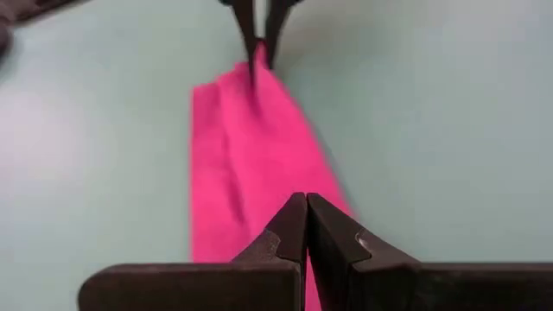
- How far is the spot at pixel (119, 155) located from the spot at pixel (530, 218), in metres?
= 0.296
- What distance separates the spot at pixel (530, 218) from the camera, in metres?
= 0.142
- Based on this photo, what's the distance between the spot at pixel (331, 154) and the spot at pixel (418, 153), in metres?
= 0.055
